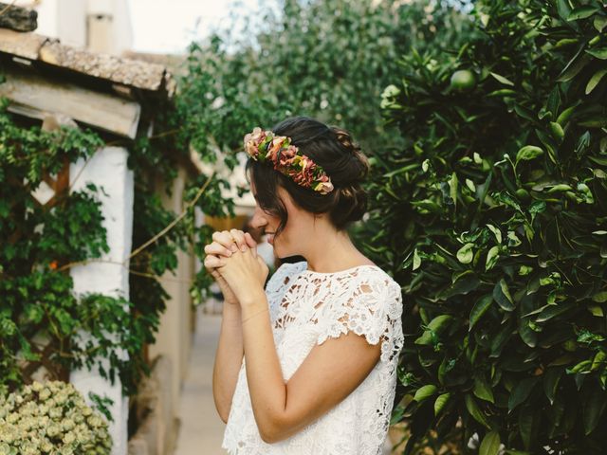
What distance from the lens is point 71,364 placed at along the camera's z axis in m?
3.66

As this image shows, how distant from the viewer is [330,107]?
358 inches

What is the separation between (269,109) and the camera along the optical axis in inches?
186

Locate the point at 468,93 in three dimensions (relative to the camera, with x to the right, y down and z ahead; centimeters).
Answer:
(72, -59, 324)

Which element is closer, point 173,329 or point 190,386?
point 173,329

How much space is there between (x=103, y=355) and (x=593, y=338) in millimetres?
2386

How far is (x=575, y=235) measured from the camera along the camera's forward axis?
7.06 ft

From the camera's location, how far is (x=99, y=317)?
359 cm

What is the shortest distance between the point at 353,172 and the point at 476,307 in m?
0.60

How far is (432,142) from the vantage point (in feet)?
10.3

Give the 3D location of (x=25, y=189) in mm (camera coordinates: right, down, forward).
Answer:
(-1338, -185, 3561)

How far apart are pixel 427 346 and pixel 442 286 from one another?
0.23 metres

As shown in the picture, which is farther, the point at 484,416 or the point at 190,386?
the point at 190,386

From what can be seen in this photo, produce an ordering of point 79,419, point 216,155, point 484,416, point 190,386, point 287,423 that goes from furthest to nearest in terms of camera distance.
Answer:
point 190,386
point 216,155
point 79,419
point 484,416
point 287,423

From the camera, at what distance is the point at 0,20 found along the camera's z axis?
3.42 meters

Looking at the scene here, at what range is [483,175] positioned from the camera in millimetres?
2801

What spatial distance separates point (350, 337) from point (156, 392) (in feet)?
15.4

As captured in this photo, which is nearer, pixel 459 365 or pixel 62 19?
pixel 459 365

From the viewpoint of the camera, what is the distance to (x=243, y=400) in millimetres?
2260

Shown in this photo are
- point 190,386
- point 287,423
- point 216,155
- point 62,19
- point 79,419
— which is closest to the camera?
point 287,423

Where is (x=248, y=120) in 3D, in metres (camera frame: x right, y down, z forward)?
(-0.33, -0.63, 4.40)

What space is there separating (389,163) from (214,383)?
1.49 meters

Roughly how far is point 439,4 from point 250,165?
264 inches
